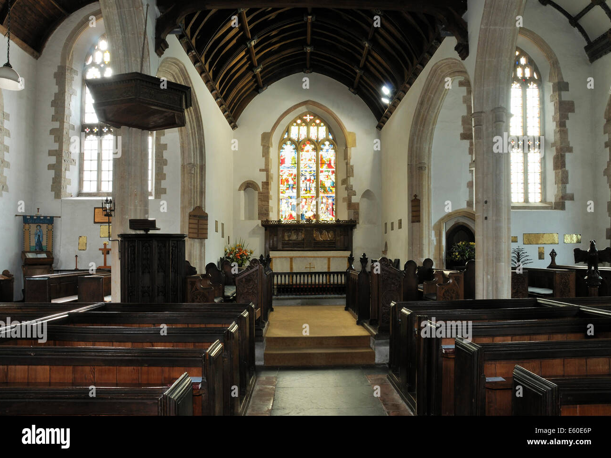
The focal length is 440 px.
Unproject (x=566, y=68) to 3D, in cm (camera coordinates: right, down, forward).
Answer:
(603, -370, 1010)

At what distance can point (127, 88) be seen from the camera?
179 inches

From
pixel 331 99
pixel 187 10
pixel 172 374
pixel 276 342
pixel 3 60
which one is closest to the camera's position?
pixel 172 374

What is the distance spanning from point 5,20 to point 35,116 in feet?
6.61

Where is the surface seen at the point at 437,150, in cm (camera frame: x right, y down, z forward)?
(305, -183, 1010)

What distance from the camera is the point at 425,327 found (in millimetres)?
3184

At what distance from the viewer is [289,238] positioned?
12.6 m

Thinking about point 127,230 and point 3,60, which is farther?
point 3,60

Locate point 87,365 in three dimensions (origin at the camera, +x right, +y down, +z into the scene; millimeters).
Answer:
(-1047, 657, 2104)

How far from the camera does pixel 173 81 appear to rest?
27.2ft

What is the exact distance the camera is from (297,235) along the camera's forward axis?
1260 centimetres

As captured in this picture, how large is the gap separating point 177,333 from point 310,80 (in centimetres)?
1185

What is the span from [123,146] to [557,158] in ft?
30.6

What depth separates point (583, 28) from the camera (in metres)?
9.85

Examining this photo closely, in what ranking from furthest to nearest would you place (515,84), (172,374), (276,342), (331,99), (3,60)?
1. (331,99)
2. (515,84)
3. (3,60)
4. (276,342)
5. (172,374)

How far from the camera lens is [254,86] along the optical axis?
1287 centimetres

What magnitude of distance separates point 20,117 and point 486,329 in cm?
980

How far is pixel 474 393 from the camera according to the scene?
7.57 feet

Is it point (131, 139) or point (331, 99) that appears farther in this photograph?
point (331, 99)

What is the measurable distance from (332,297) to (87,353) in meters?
6.73

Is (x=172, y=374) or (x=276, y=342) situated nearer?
(x=172, y=374)

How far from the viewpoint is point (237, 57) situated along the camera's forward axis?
33.5 feet

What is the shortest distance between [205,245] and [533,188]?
25.7 ft
